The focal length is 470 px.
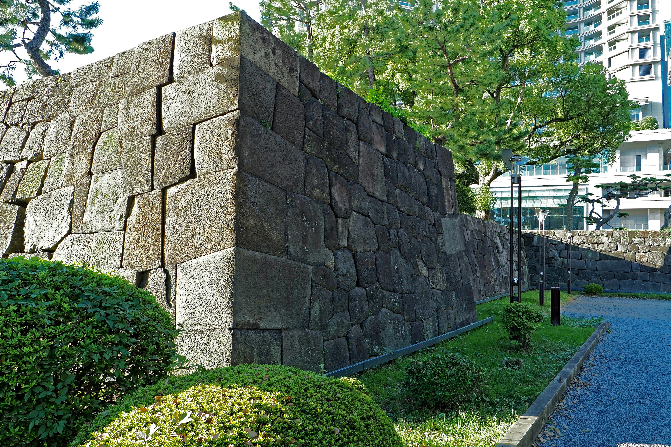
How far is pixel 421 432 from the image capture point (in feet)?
11.8

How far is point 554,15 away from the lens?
62.1 feet

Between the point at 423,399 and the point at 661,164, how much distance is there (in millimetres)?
45134

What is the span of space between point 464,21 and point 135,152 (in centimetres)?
1265

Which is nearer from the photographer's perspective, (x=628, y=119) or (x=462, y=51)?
(x=462, y=51)

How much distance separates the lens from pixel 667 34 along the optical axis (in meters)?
53.7

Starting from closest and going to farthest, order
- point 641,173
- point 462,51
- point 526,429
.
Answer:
point 526,429
point 462,51
point 641,173

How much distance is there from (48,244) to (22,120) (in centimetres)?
195

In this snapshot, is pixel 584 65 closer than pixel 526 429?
No

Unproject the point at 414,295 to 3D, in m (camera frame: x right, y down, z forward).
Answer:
(1.11, 1.01, 6.55)

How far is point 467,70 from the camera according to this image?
1503cm

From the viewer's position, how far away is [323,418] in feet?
6.72

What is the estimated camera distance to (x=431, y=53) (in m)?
15.1

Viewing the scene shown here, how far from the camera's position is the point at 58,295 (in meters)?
2.35

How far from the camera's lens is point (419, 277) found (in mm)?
6801

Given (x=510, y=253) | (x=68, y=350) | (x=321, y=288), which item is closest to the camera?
(x=68, y=350)

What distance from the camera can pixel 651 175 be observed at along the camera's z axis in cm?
3822

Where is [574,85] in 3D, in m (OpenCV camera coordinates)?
(9.62, -5.55, 18.70)

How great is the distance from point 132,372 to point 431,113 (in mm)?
14193

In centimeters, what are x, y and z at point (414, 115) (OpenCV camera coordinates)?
(264, -364, 1562)

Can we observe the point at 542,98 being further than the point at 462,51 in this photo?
Yes

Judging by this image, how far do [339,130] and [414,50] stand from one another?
1224cm

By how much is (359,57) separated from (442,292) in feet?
35.8
